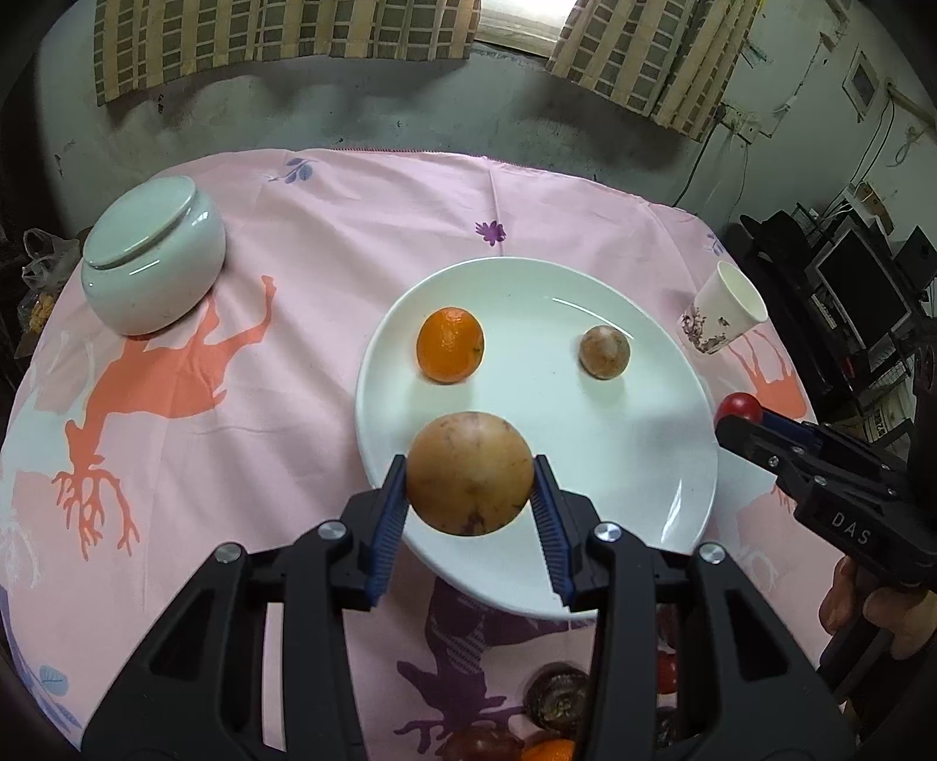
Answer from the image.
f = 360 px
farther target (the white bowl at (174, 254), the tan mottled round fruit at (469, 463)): the white bowl
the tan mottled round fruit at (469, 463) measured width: 39 mm
